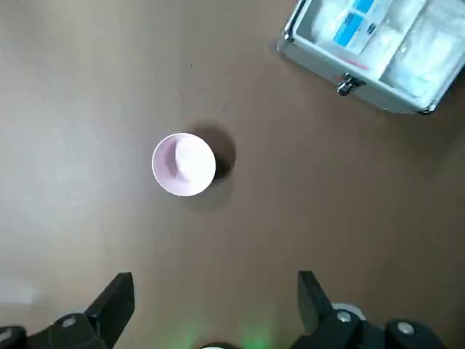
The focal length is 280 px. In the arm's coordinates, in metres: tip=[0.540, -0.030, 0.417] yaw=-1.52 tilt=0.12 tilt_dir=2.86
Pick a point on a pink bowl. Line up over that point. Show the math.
Pink bowl: pixel (182, 164)
Where the gripper would land: (237, 155)
Error right in the picture: about -0.111 m
Error up in the picture: about -0.018 m
Picture right, in the arm's axes = (cos(yaw), sin(yaw)) = (cos(-1.52), sin(-1.52)) = (0.051, -0.999)
Picture up, in the arm's axes = (-sin(yaw), cos(yaw)) = (0.999, 0.051)
Move = error right * picture right + error up * picture up = -0.111 * (0.051, -0.999) + (-0.018) * (0.999, 0.051) = (-0.024, 0.110) m
Goal = tip + move = (0.540, -0.030) + (-0.024, 0.110) = (0.516, 0.080) m
Length of the move = sqrt((-0.024)^2 + 0.110^2) = 0.113 m
Lined up before the move (within 0.02 m)? 0.113 >= 0.02, so no
